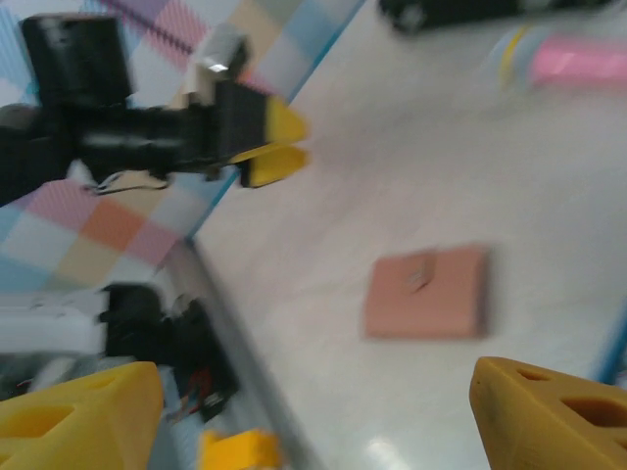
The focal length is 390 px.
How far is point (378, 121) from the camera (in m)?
0.510
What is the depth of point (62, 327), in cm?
40.7
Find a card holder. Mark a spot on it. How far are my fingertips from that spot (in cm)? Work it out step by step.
Where the fingertips would meet: at (315, 381), depth ≈ 9.3 cm
Card holder: at (427, 292), depth ≈ 31.9 cm
Ahead = object depth − fingertip depth = 31.9 − 9.3 = 22.6 cm
Right of the fingertips ≈ 9.7 cm
Down from the fingertips ≈ 1.1 cm
Total distance = √(ahead² + right² + down²) = √(22.6² + 9.7² + 1.1²) = 24.6 cm
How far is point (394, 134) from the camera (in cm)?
47.5
